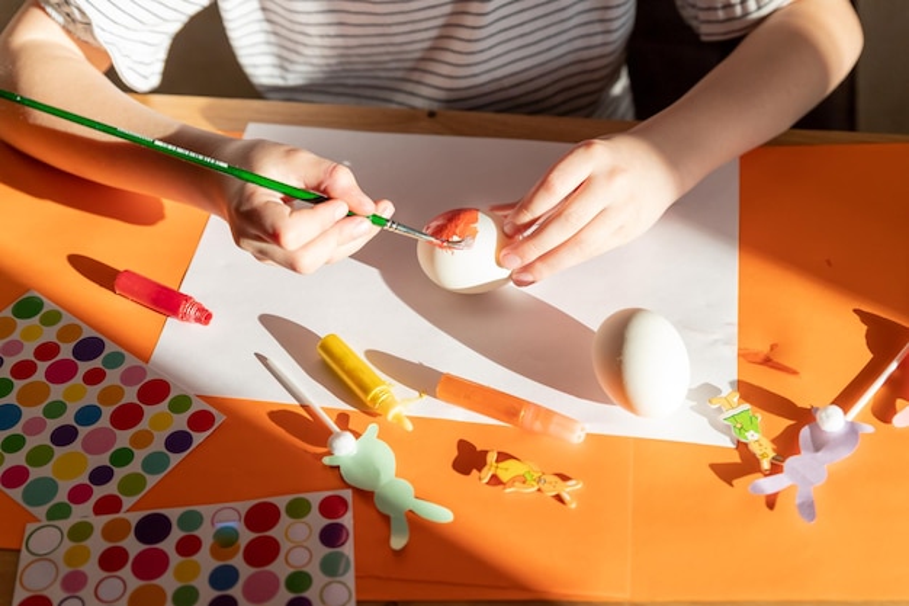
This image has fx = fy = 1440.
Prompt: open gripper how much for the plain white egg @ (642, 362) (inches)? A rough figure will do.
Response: about 2 inches

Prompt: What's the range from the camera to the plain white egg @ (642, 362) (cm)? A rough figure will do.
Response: about 70 centimeters

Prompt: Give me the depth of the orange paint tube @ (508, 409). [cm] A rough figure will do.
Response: about 72 centimeters

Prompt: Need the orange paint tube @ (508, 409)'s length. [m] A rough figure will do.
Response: about 0.08 meters

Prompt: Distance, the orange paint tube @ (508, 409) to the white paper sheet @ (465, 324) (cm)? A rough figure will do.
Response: about 7 centimeters

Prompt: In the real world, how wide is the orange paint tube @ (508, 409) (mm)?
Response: about 14 millimeters

